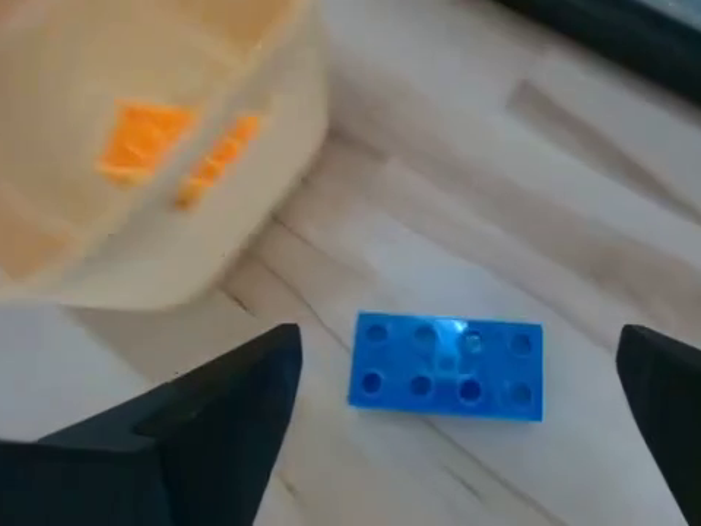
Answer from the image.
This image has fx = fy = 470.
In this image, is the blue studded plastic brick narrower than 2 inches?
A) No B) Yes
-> B
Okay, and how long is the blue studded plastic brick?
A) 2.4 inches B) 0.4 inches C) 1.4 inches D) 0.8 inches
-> A
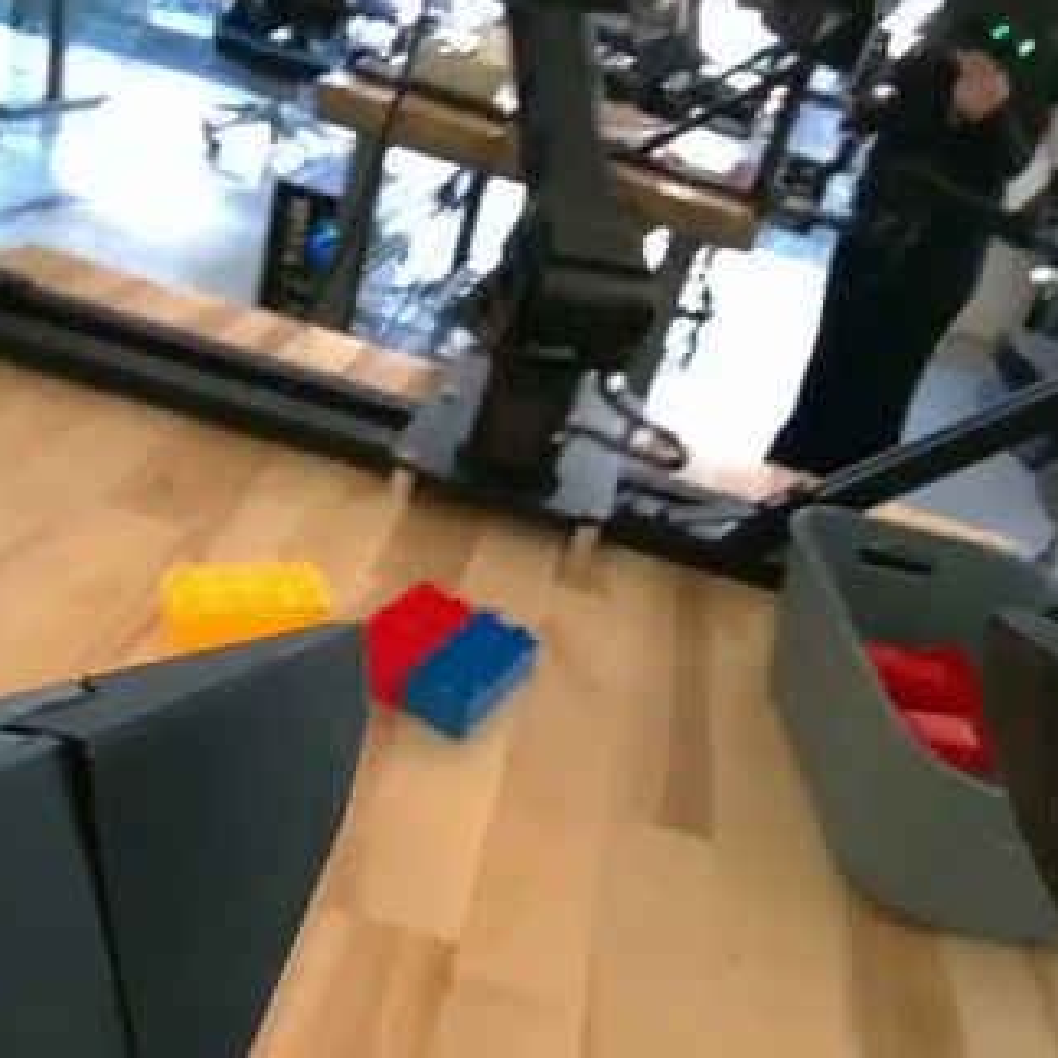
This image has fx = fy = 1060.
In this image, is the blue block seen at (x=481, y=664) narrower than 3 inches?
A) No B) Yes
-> B
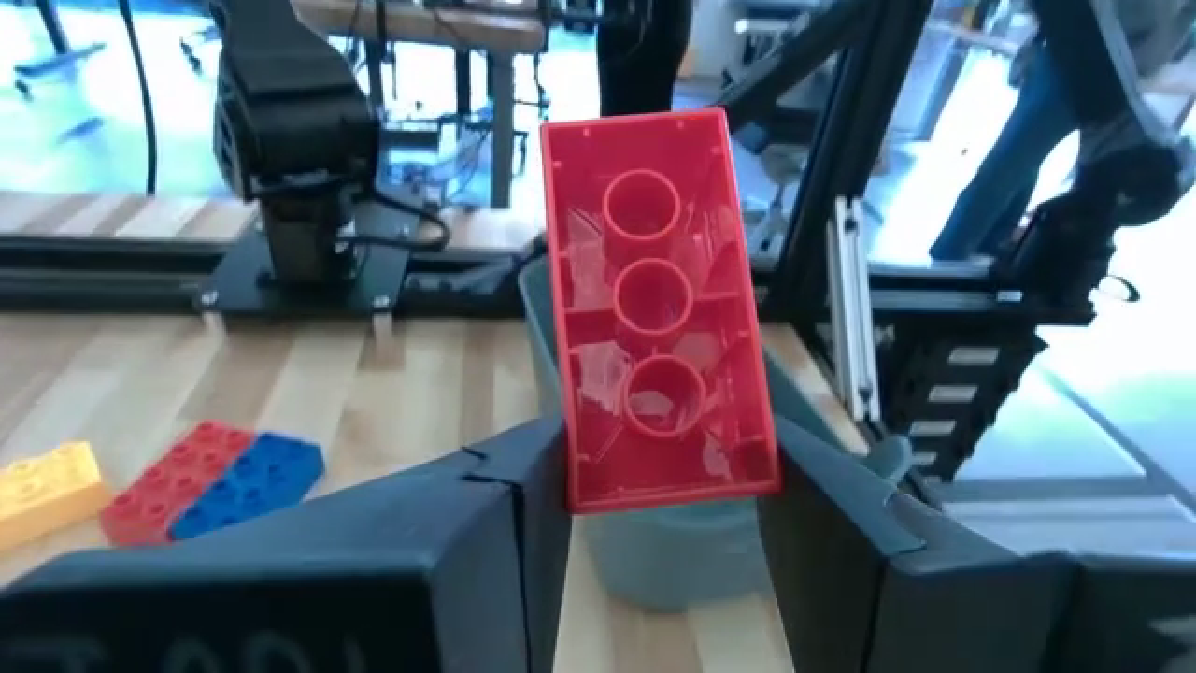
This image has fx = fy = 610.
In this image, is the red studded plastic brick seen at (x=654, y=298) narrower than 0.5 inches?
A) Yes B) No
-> B
